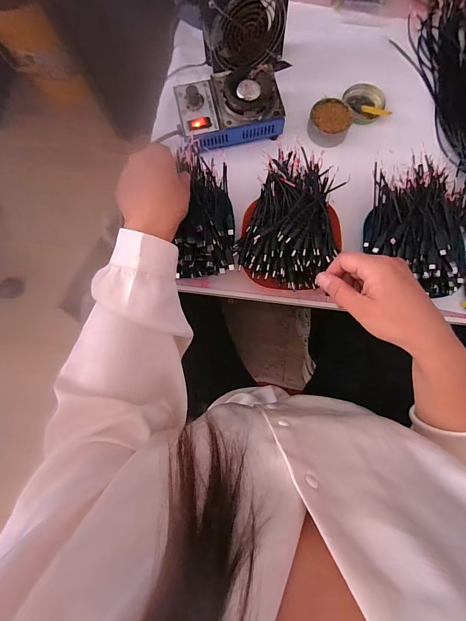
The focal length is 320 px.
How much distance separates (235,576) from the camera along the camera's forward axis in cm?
16.8

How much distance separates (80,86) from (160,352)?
3.832 ft

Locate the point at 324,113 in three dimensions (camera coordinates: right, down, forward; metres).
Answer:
(0.139, -0.297, 0.475)

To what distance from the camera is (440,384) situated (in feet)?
0.953

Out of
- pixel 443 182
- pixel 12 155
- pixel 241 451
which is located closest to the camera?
pixel 241 451

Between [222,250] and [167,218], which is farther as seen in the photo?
[222,250]

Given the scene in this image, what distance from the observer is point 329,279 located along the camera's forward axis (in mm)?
327

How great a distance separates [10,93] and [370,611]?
1461 mm

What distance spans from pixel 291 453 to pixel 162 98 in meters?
0.550

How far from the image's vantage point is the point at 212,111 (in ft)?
1.517

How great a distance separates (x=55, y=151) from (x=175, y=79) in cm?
90.8

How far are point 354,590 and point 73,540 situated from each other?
0.166 metres

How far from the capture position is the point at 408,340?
28.8 centimetres

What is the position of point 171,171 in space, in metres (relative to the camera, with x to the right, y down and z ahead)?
(-0.066, -0.150, 0.347)

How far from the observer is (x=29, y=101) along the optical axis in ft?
3.553

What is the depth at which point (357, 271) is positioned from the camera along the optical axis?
30.9cm

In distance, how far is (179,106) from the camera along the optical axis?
18.39 inches

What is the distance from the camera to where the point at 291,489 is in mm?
221

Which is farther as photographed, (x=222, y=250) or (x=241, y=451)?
(x=222, y=250)

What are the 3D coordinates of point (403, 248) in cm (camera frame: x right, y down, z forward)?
(21.2, -7.7, 38.6)

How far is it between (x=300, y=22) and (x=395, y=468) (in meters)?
0.674

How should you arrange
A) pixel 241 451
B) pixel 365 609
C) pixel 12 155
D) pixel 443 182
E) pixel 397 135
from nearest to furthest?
1. pixel 365 609
2. pixel 241 451
3. pixel 443 182
4. pixel 397 135
5. pixel 12 155
